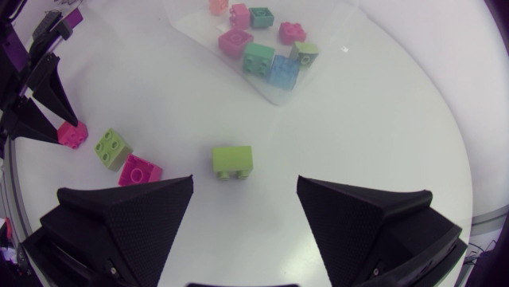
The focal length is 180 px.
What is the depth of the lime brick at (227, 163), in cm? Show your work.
Physical span ≈ 3.2 cm
Opposite edges: (211, 163), (252, 163)
Span in pixels = 252 - 211 = 41 px
Distance from the camera = focal length × physical span / span in pixels = 180 × 3.2 / 41 = 14.0 cm
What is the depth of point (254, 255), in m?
0.139
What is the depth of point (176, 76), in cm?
20.1
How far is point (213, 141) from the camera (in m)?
0.176
